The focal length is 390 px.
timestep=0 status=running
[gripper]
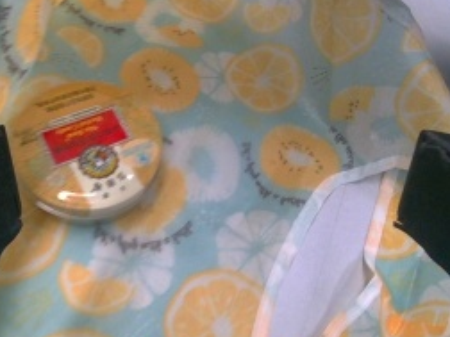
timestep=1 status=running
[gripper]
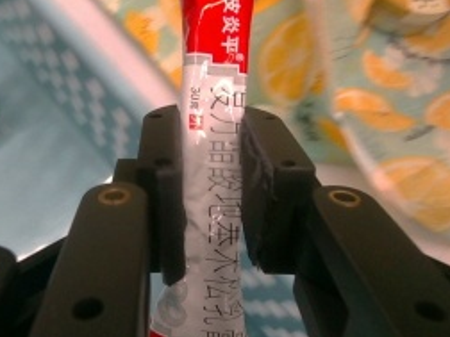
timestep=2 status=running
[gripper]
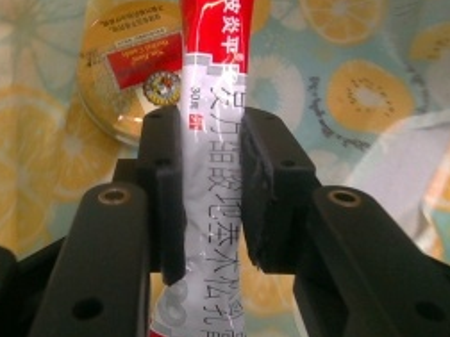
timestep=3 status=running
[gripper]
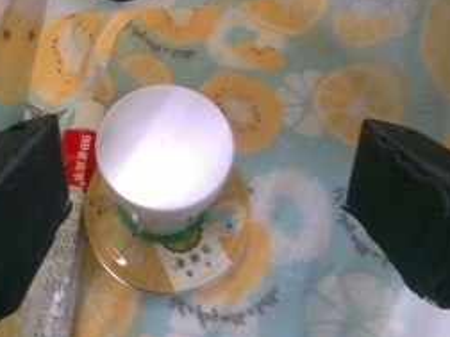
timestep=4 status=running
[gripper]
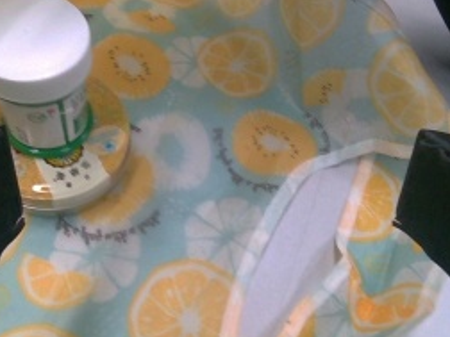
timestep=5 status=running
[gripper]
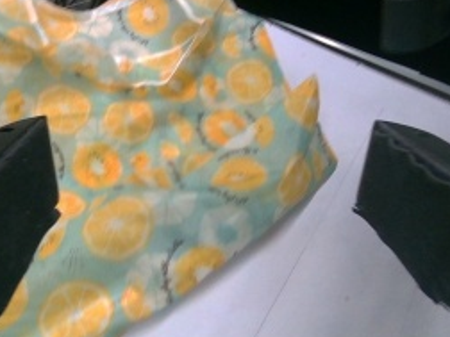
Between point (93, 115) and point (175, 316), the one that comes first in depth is point (175, 316).
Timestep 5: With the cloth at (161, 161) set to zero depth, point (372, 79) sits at 5 inches.
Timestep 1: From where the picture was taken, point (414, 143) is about 8 inches away.
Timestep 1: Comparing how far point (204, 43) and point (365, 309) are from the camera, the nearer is point (365, 309).
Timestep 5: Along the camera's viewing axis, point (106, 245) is 11 inches out.
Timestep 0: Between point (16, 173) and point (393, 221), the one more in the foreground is point (16, 173).
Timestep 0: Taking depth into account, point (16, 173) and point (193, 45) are 6 inches apart.
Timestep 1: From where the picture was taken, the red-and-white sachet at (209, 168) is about 4 inches away.
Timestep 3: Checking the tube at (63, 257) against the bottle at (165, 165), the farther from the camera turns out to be the tube.
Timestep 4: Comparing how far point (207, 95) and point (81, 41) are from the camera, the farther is point (207, 95).
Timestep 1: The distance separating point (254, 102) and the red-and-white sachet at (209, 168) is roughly 5 inches.
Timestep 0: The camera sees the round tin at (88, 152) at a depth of 7 inches.
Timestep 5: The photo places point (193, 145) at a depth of 15 inches.
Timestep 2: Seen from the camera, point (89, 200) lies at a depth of 3 inches.
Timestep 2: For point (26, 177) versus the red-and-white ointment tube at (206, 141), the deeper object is point (26, 177).
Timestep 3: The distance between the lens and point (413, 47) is 8 inches.
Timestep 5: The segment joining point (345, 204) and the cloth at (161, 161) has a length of 7 inches.
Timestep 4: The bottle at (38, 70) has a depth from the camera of 5 inches.
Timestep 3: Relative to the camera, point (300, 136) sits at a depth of 8 inches.
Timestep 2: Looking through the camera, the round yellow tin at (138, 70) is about 7 inches away.
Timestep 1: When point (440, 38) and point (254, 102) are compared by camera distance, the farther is point (440, 38).
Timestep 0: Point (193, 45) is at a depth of 10 inches.
